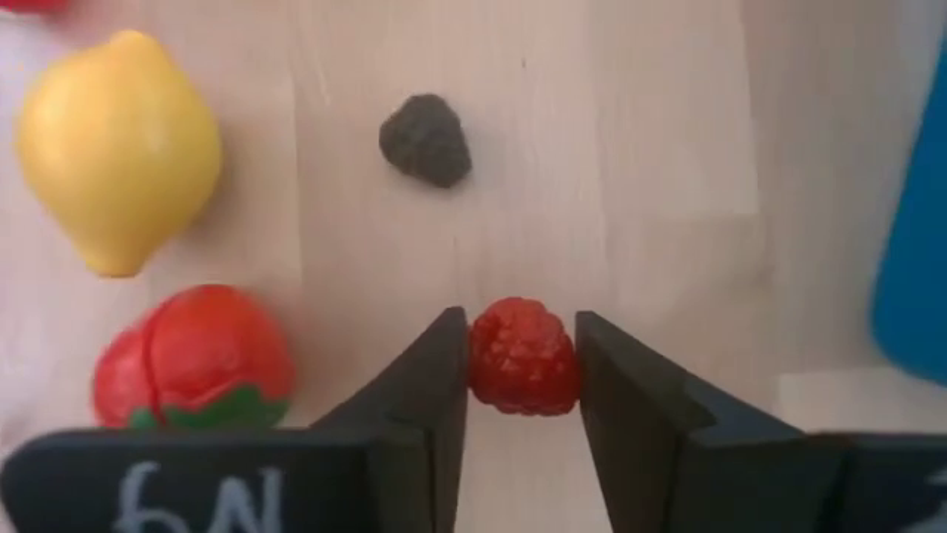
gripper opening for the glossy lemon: 4.5 cm
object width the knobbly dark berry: 2.6 cm
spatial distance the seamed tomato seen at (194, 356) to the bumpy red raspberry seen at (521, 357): 7.4 cm
